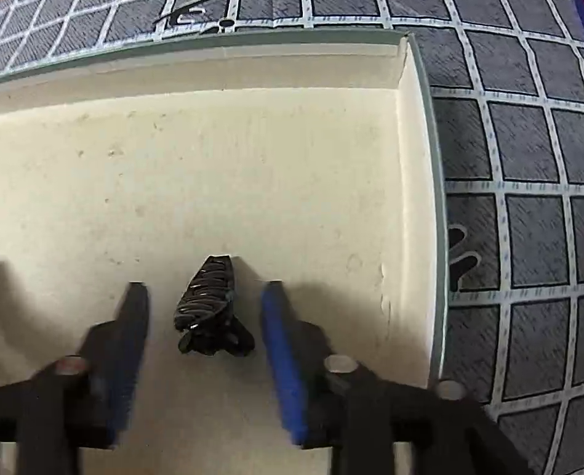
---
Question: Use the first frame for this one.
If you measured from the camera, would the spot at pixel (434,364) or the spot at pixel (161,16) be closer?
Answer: the spot at pixel (434,364)

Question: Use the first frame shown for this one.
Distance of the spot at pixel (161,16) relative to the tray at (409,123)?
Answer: about 14.3 centimeters

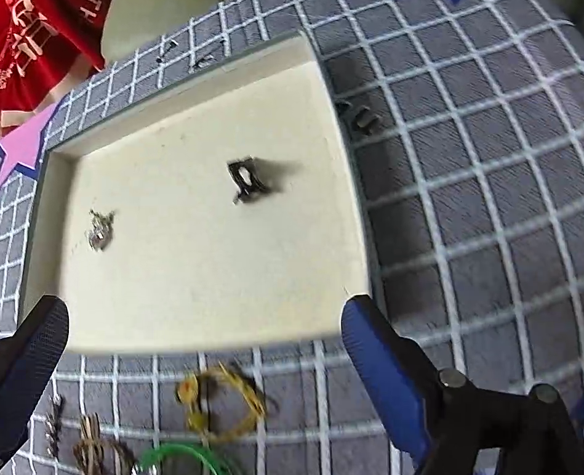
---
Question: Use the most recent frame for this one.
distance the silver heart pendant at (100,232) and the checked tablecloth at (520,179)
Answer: about 31.9 centimeters

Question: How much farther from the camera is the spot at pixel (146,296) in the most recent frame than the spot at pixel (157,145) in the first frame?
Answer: 10.8 centimeters

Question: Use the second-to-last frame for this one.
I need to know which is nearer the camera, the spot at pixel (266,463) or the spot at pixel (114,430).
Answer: the spot at pixel (114,430)

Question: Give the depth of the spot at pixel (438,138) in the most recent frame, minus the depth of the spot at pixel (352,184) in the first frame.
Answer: 8.3 centimeters

